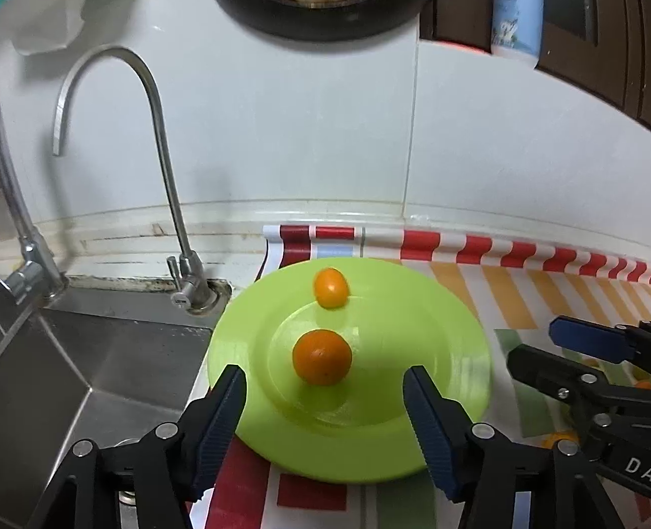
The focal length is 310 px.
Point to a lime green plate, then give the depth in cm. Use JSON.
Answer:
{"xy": [439, 353], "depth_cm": 23.0}

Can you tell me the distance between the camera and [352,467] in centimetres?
14.9

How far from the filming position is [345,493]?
0.146 metres

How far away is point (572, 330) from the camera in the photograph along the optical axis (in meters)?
0.135

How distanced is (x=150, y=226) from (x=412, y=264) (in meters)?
0.334

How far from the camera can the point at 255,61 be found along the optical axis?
259 mm

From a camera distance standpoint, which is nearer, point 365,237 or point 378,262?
point 378,262

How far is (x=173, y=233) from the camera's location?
1.190 feet

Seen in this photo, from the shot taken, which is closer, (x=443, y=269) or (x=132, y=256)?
(x=443, y=269)

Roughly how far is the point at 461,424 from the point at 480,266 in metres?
0.312

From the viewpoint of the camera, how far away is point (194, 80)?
268mm

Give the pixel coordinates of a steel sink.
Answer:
(26, 378)

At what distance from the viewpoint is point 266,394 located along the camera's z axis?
0.198 metres

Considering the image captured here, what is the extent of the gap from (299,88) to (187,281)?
221 millimetres

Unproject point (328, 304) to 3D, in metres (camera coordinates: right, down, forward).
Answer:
(0.003, 0.035, 0.272)

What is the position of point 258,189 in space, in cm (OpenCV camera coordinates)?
(-7.6, -8.7, 34.2)

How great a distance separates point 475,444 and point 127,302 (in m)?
0.375

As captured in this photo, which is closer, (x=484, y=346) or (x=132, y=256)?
(x=484, y=346)

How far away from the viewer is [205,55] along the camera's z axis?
25.2 centimetres
